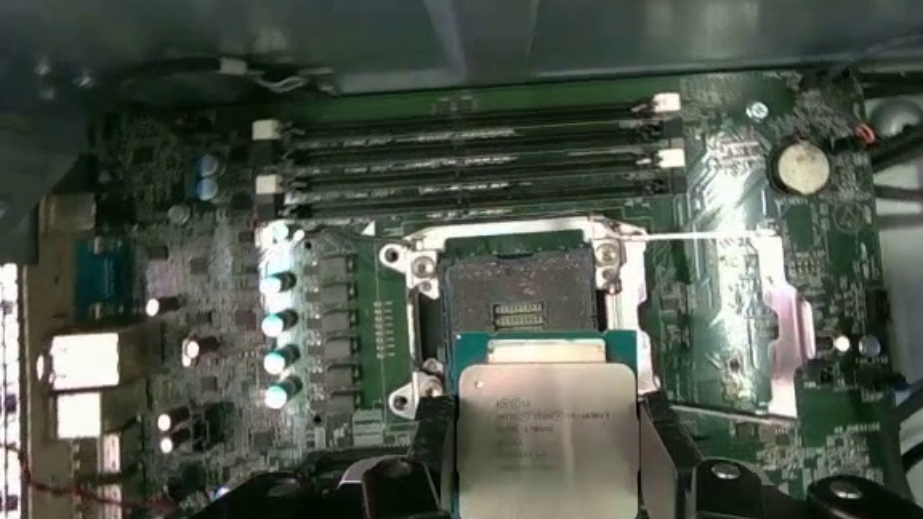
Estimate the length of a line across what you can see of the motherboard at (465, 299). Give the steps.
Actual span ≈ 30.2 cm
Edges: (78, 325), (881, 273)
Span in the image = √((881 - 78)² + (325 - 273)²) = 805 px
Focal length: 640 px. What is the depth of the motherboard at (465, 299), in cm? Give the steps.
Depth = focal length · actual span / span in the image = 640 · 30.2 / 805 = 24.0 cm
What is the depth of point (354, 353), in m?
0.240
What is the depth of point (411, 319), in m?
0.236
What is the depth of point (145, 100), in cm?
22.8
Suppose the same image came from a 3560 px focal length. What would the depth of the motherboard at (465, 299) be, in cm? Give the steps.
Depth = focal length · actual span / span in the image = 3560 · 30.2 / 805 = 133.6 cm
